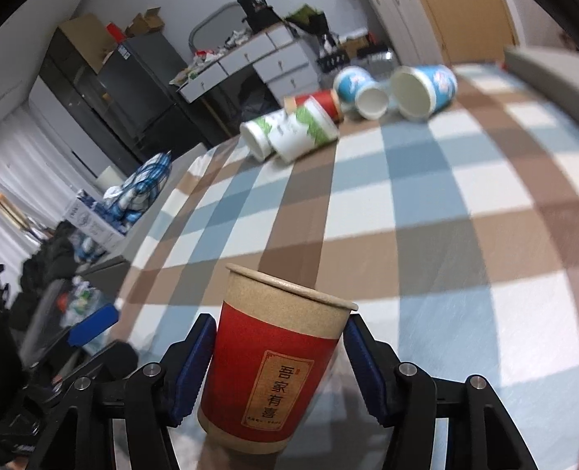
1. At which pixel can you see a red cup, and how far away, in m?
(274, 366), 0.09 m
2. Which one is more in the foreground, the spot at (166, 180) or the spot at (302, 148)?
The spot at (302, 148) is closer.
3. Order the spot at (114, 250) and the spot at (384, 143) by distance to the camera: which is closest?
The spot at (384, 143) is closest.
